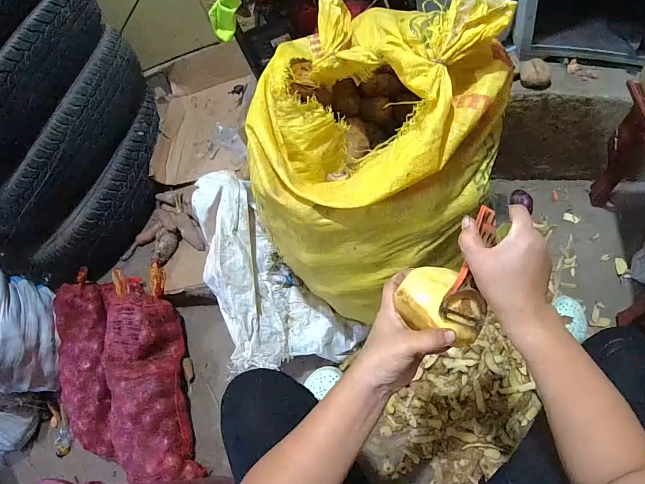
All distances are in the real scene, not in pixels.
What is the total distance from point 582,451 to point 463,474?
1.796 ft

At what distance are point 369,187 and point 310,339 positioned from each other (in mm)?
427

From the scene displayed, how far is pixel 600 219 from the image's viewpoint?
0.821 meters

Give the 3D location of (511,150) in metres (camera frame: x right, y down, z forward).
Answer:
(0.464, -0.242, 0.856)

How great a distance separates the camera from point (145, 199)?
1.072m

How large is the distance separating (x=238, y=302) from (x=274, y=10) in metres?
0.631

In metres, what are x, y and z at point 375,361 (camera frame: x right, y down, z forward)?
(0.047, 0.110, 0.337)

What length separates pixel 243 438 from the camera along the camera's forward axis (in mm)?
417

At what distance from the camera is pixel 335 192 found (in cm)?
53.3

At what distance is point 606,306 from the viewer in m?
0.730

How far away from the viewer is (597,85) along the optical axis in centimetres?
63.4

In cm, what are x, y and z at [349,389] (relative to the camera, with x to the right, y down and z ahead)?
(2.2, 13.9, 34.0)

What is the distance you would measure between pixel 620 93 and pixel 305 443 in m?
0.907

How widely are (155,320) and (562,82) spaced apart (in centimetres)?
113.0

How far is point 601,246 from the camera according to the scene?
0.795 meters

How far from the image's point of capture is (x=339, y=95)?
0.727 m

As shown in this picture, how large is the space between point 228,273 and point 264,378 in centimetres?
31.2

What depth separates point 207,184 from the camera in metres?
0.822
